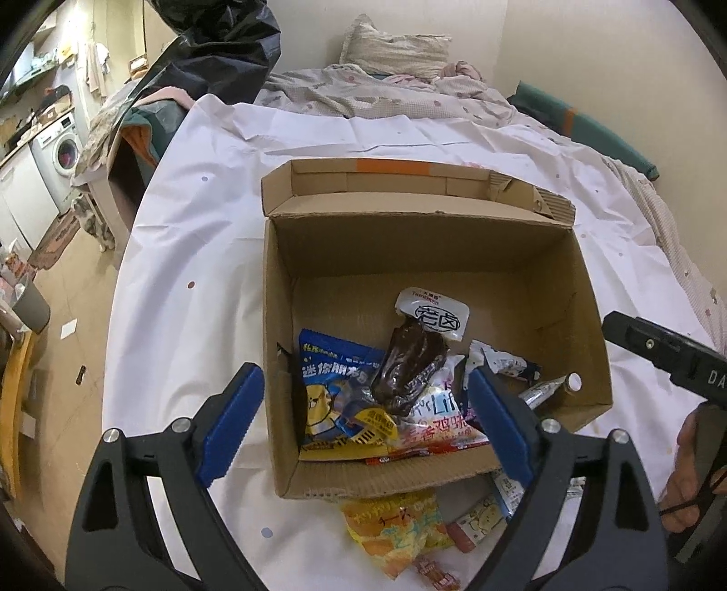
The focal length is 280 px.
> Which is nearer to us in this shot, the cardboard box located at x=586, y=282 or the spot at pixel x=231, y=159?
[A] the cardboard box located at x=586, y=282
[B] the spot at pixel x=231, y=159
A
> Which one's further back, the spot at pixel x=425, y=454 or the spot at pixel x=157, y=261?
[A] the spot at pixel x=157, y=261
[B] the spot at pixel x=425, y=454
A
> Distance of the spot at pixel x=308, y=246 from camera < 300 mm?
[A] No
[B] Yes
B
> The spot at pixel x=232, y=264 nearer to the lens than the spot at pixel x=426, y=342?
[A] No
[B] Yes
A
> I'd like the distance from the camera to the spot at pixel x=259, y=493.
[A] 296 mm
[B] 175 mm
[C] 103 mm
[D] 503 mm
B
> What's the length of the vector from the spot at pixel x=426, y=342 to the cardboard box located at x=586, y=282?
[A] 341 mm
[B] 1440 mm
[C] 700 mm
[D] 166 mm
D
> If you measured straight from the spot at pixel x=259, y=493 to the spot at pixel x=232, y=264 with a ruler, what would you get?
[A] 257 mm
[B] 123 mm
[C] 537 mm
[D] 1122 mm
A
